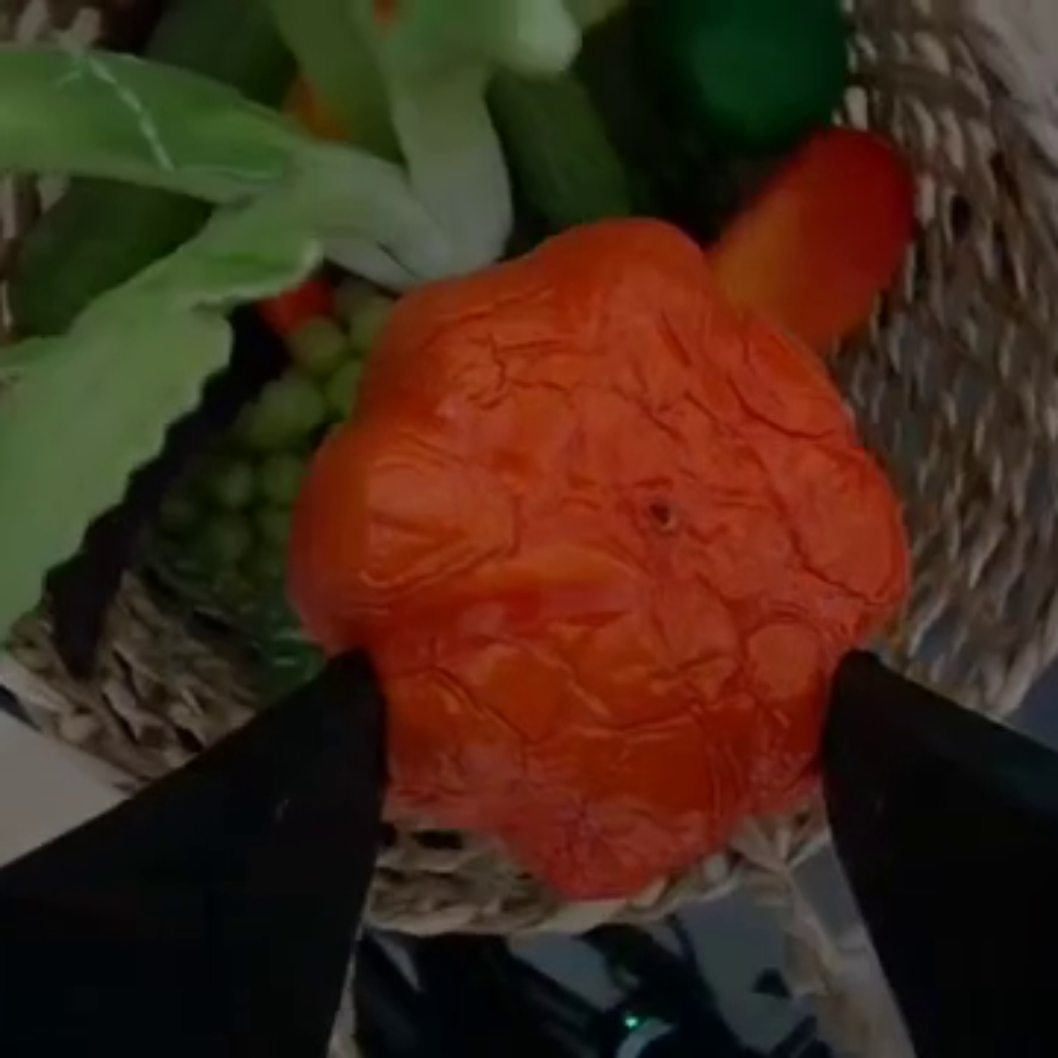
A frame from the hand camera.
What's the actual width across the crinkled orange toy pepper at pixel x=601, y=553, in inches? ~2.4 inches
please estimate depth for the crinkled orange toy pepper at pixel x=601, y=553
Answer in inches. ~3.9 inches
